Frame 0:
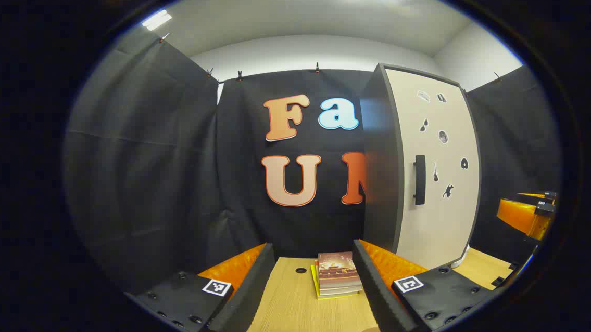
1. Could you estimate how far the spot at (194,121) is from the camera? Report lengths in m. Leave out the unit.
0.75
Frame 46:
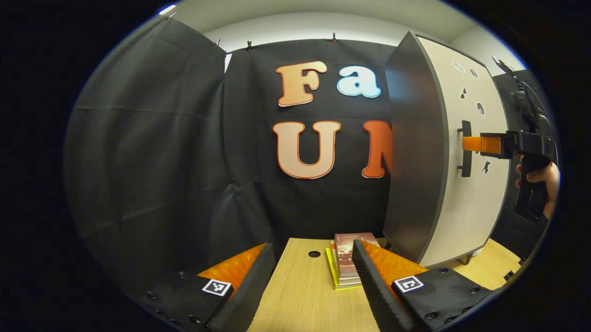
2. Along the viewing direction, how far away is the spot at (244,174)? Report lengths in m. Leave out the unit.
0.83
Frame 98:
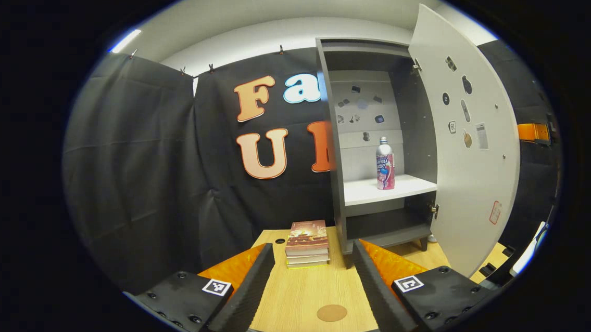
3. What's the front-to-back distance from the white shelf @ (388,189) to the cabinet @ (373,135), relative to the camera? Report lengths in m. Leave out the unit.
0.20
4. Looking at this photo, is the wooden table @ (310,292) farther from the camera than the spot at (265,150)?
No.
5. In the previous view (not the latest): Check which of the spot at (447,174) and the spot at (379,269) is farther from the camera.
spot at (447,174)
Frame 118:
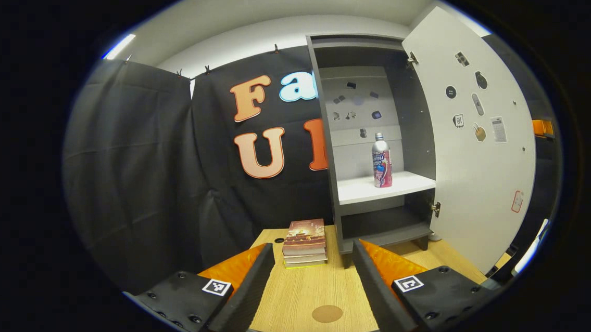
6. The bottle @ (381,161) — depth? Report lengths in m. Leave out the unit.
0.48
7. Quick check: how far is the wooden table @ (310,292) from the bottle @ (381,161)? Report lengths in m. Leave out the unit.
0.56
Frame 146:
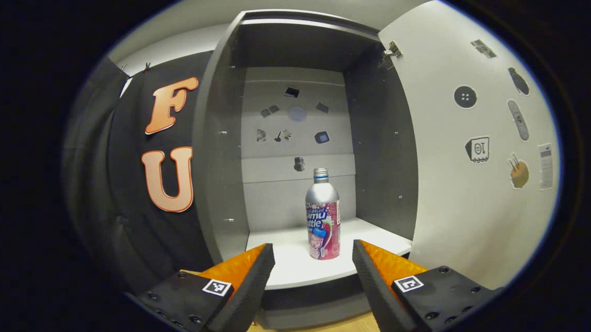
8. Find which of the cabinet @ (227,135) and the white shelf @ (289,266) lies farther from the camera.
cabinet
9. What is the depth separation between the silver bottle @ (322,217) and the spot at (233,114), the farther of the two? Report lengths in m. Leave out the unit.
0.09
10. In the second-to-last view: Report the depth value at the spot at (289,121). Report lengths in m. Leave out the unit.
0.92
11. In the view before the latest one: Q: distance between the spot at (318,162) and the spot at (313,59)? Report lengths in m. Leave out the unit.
0.62
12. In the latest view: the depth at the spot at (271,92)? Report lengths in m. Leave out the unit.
0.50
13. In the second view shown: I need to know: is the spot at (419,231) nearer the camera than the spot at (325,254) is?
Yes.
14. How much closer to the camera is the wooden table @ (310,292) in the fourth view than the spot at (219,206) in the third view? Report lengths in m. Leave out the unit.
0.56
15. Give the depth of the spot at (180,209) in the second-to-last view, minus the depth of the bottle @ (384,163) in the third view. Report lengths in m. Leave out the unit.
0.25
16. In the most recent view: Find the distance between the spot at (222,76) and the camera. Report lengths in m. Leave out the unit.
0.22
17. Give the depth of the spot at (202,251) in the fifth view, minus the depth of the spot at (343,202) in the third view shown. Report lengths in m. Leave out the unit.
0.13
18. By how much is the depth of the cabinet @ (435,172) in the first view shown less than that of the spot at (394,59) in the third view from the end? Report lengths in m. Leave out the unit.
0.10
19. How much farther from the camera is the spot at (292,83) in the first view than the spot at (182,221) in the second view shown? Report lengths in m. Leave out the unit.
0.43
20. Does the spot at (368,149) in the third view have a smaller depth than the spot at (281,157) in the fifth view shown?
No.
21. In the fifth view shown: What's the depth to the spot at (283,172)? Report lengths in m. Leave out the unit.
0.50
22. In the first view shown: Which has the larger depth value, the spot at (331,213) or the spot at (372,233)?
spot at (331,213)
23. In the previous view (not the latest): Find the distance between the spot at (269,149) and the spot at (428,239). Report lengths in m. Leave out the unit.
0.99
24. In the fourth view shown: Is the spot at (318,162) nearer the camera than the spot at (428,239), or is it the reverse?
spot at (428,239)
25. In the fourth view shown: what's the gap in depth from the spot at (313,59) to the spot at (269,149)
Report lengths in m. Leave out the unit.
0.55
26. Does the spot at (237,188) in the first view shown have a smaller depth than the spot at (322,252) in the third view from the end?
No.
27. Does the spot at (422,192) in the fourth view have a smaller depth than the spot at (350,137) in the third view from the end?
Yes.
